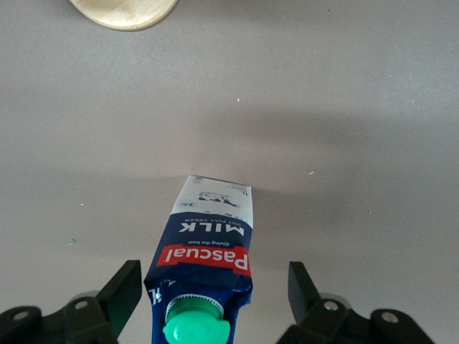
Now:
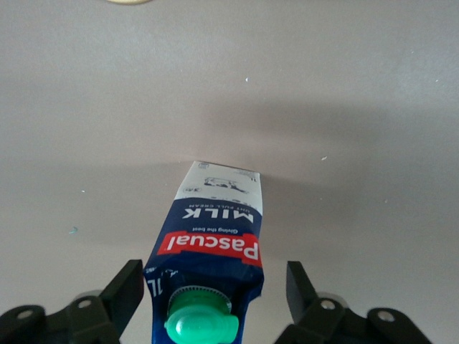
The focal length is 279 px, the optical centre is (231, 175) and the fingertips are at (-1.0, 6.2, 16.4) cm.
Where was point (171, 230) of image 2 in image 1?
[169, 243]
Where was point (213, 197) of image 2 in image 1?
[207, 211]
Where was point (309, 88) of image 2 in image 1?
[297, 106]
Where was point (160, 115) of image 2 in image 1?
[156, 132]
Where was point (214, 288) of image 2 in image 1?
[208, 296]
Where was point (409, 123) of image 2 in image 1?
[393, 134]
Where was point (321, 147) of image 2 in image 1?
[310, 157]
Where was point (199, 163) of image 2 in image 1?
[194, 177]
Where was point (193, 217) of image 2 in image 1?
[188, 231]
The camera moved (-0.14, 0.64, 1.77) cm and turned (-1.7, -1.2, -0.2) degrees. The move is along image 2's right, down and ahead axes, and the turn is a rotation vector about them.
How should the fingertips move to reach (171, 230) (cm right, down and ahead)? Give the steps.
Same point in image 1: (169, 243)
Lens distortion: small
With the camera's turn undone = (169, 243) rotated by (1.7, 1.2, 0.2) degrees = (175, 234)
Parallax in x = 175 - 171 = 4 px, too small to triangulate
Depth ≈ 16.3 cm
Right of the camera = (x - centre x) · depth / focal length = (171 - 231) · 16.3 / 279 = -3.5 cm
Down from the camera = (y - centre y) · depth / focal length = (230 - 175) · 16.3 / 279 = 3.2 cm
Offset = (right, down, depth) - fingertips = (-3.5, 3.2, 16.3) - (-1.0, 6.2, 16.4) = (-2.5, -3.0, -0.1) cm
Between the fingers? no
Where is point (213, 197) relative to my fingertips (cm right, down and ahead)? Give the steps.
Same point in image 1: (207, 211)
Lens distortion: small
With the camera's turn undone = (207, 211) rotated by (1.7, 1.2, 0.2) degrees = (213, 202)
Parallax in y = 202 - 197 = 5 px, too small to triangulate
Depth ≈ 20.8 cm
Right of the camera = (x - centre x) · depth / focal length = (213 - 231) · 20.8 / 279 = -1.3 cm
Down from the camera = (y - centre y) · depth / focal length = (197 - 175) · 20.8 / 279 = 1.6 cm
Offset = (right, down, depth) - fingertips = (-1.3, 1.6, 20.8) - (-1.0, 6.2, 16.4) = (-0.3, -4.6, 4.4) cm
Between the fingers? no
